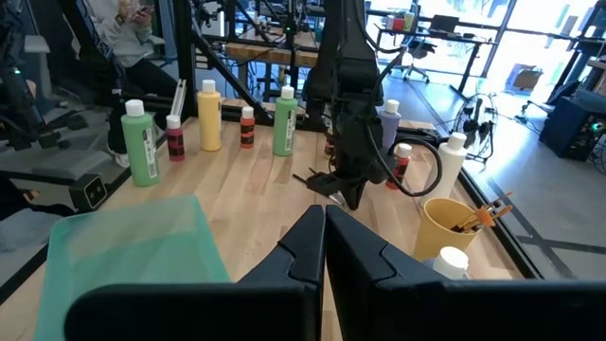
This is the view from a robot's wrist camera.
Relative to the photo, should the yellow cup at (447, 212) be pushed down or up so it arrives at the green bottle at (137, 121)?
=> up
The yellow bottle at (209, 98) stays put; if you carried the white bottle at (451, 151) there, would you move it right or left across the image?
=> left
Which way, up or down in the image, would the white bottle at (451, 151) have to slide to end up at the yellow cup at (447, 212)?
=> down
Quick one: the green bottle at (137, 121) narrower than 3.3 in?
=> yes
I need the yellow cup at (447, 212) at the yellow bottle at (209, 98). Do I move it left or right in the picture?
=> left
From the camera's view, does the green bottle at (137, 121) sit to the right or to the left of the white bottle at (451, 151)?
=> left
